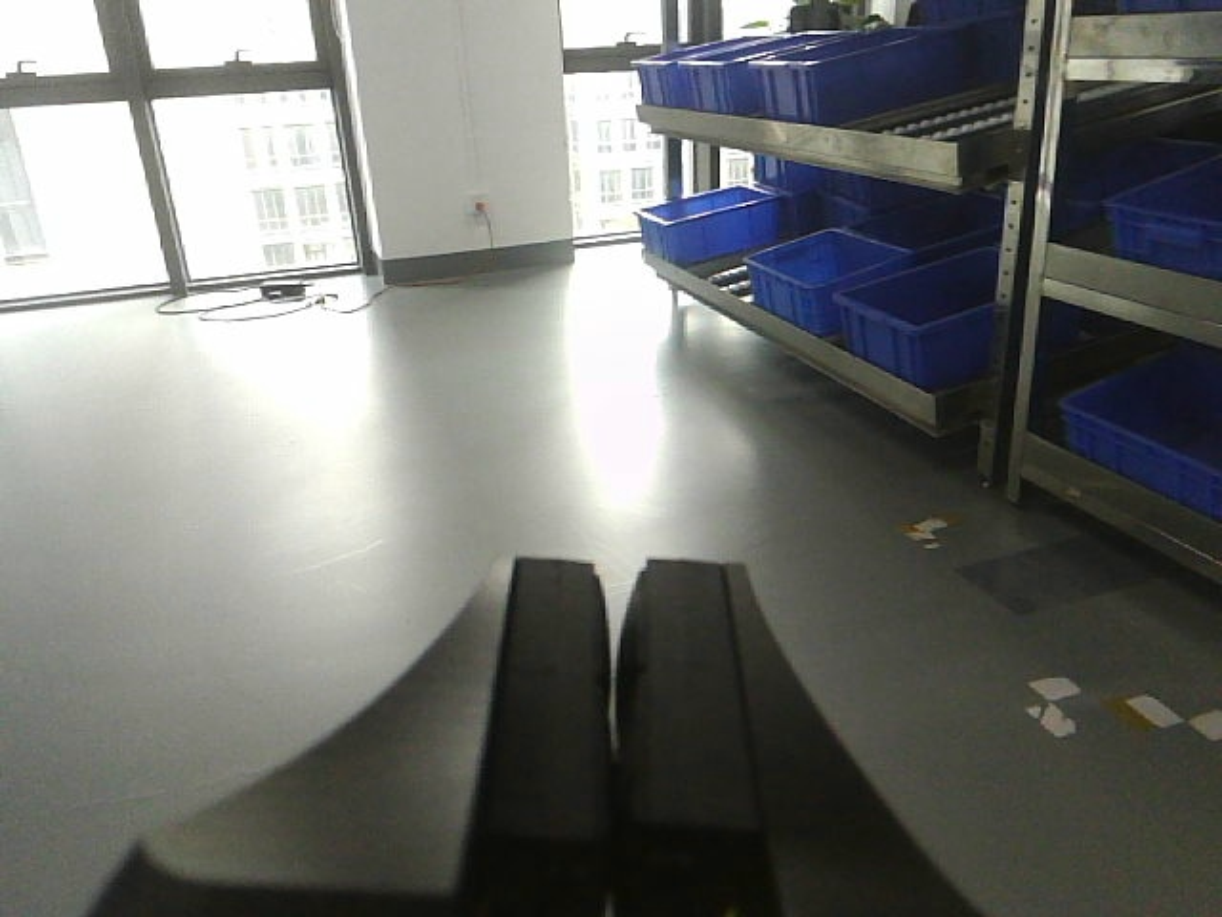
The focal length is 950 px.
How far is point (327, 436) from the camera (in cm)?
249.3
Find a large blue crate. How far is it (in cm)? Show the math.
Pixel: (739, 218)
Opposite edges: (645, 241), (784, 207)
Apparent size = √((784 - 645)² + (241 - 207)²) = 143 px
Physical size ≈ 46.2 cm
Depth = focal length × physical size / apparent size = 950 × 46.2 / 143 = 306.9 cm
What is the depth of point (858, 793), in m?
0.079
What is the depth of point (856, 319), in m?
2.174
